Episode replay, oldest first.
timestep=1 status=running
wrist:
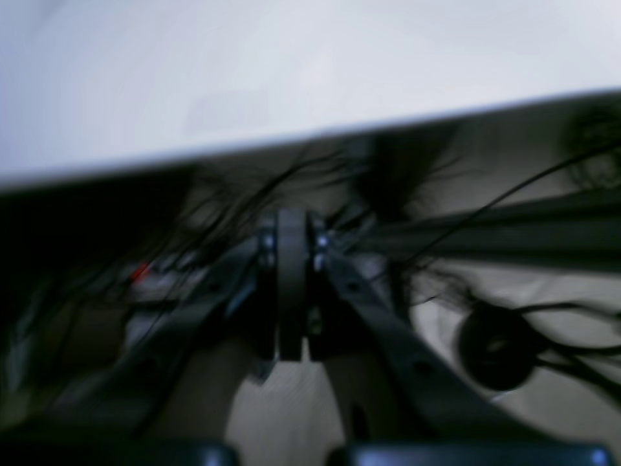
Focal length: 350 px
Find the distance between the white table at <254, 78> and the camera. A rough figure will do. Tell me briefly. 0.14 m or so.
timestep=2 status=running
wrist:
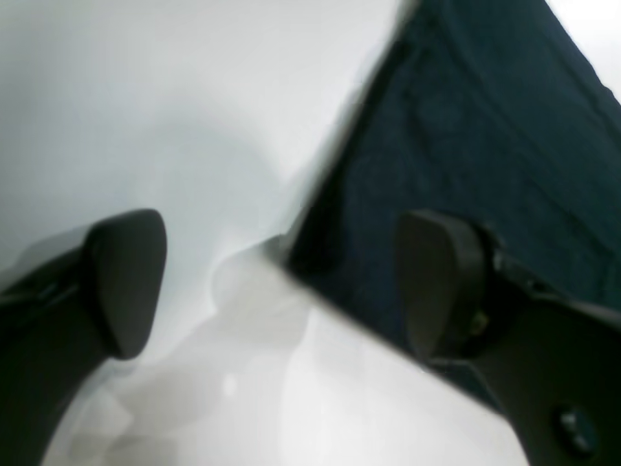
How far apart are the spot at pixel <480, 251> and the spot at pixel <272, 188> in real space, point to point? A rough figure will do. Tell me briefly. approx 0.08 m
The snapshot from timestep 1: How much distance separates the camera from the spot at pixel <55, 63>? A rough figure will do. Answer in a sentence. The depth is 0.14 m.
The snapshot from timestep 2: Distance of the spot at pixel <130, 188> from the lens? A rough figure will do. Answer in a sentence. It's 0.11 m away.
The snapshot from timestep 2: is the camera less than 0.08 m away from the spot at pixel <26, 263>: No.
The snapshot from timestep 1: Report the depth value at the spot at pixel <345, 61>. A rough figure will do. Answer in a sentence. It's roughly 0.15 m from the lens.
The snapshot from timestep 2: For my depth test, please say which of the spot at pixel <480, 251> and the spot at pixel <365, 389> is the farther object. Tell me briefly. the spot at pixel <365, 389>
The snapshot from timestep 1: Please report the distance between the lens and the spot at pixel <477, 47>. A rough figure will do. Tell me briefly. 0.15 m or so.
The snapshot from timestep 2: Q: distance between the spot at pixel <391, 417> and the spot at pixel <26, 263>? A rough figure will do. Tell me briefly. Just about 0.14 m.
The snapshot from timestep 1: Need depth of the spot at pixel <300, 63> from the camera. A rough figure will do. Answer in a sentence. That's 0.14 m.
